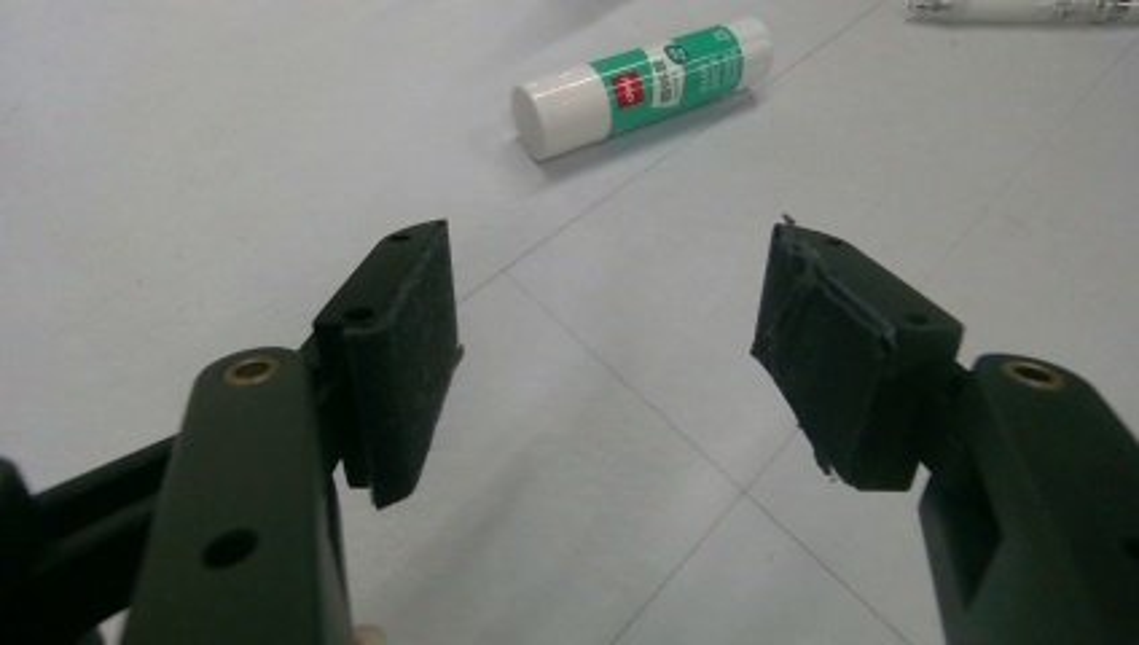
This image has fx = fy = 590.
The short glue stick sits one hundred eighty-nine millimetres from the camera.
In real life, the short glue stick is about ninety-eight millimetres long.
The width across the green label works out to twenty-three millimetres.
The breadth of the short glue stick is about twenty-three millimetres.
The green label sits one hundred ninety-nine millimetres from the camera.
